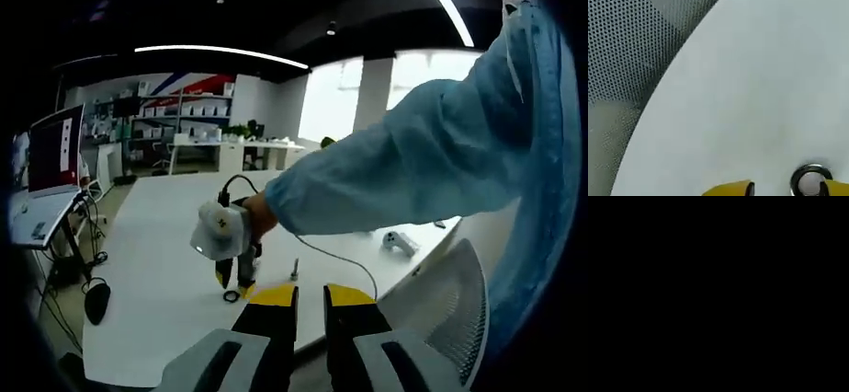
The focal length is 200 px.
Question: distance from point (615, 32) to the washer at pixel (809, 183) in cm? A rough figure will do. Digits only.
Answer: 23

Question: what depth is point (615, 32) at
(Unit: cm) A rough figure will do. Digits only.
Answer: 18

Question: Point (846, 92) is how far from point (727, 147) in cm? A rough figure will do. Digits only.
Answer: 11

